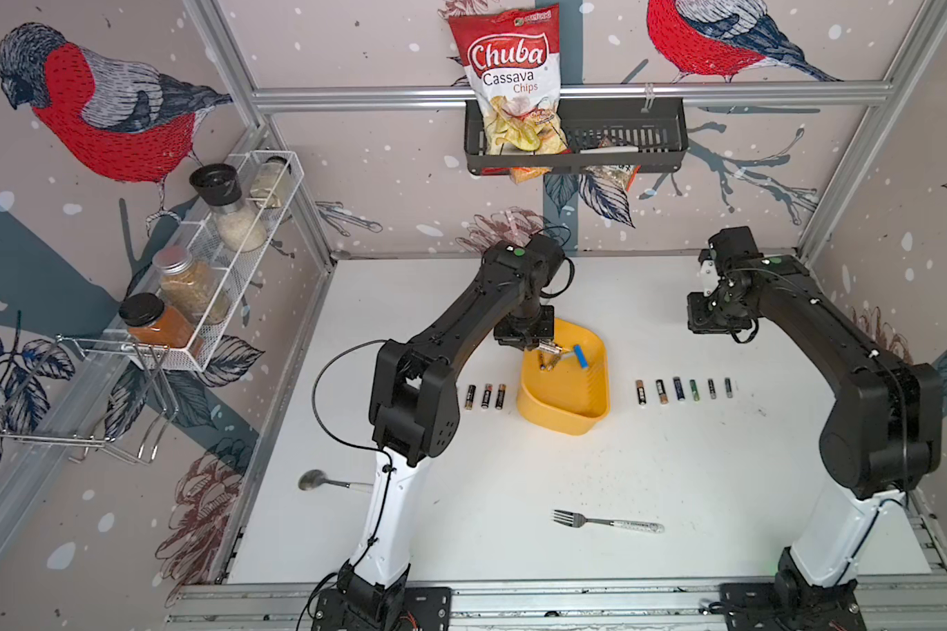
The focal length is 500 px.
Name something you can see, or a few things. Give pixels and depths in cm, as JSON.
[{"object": "red cassava chips bag", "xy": [519, 93], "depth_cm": 86.0}]
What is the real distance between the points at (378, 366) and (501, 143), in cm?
48.3
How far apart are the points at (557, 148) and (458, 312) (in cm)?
41.5
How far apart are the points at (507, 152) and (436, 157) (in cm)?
27.2
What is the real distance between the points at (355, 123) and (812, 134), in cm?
95.6
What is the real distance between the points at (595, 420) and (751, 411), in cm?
33.2
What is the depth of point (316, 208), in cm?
117.4
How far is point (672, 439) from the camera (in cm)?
93.6
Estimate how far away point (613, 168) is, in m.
0.909
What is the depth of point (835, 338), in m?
0.553
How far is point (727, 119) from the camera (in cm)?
103.8
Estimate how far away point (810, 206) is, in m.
1.213
